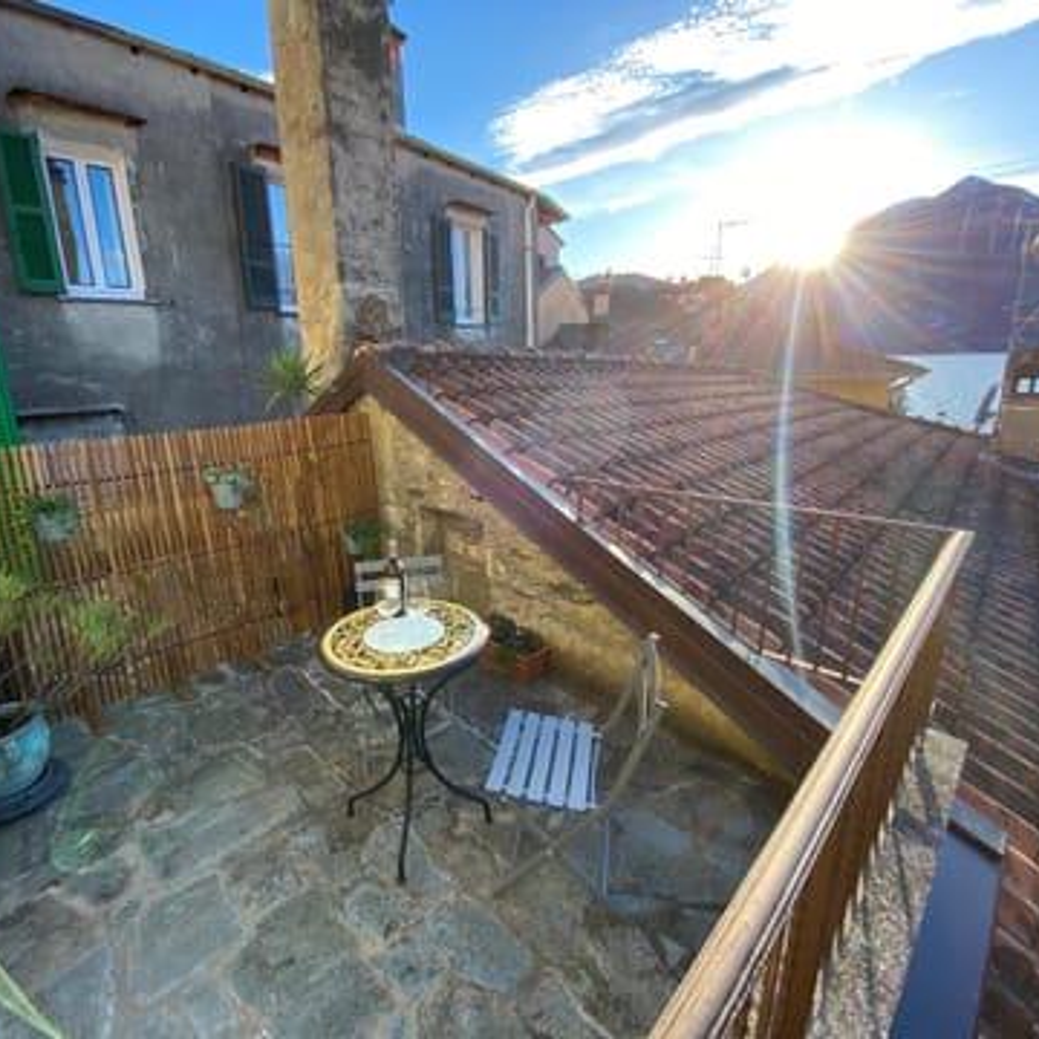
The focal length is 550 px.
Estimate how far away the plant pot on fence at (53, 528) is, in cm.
335.4
